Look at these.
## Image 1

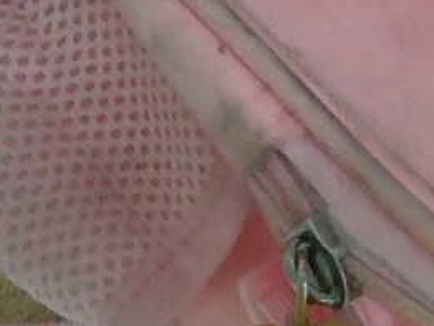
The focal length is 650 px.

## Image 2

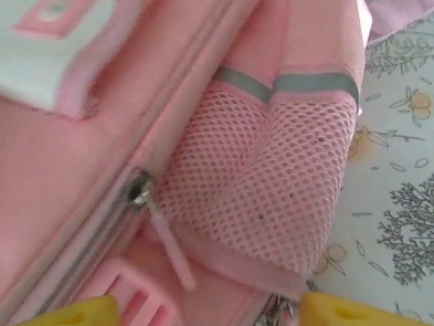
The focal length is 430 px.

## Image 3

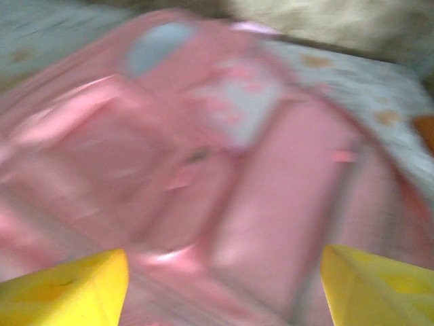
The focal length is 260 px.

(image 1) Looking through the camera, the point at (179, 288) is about 11.8 cm away.
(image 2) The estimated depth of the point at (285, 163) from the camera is 16.5 cm.
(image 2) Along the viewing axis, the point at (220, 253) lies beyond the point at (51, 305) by 2.9 cm.
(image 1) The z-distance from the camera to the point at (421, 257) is 8.7 cm.
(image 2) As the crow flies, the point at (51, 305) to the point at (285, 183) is 8.9 cm.
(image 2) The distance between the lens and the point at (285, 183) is 16.2 cm.
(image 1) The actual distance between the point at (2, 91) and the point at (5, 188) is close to 1.8 cm.
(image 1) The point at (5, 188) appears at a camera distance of 11.9 cm.
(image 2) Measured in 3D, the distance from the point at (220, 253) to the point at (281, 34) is 10.6 cm.
